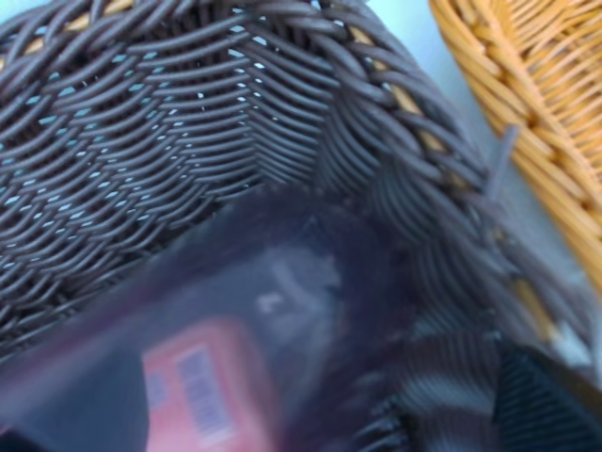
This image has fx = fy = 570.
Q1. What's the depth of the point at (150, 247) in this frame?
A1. The point at (150, 247) sits about 20.5 cm away.

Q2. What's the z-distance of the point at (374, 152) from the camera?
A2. It's 14.1 cm away.

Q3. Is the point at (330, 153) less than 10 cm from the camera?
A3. no

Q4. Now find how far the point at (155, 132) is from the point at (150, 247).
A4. Around 5.3 cm, point to point.

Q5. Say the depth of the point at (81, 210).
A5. 17.9 cm, roughly.

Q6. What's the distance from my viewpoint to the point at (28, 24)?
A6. The depth is 13.1 cm.

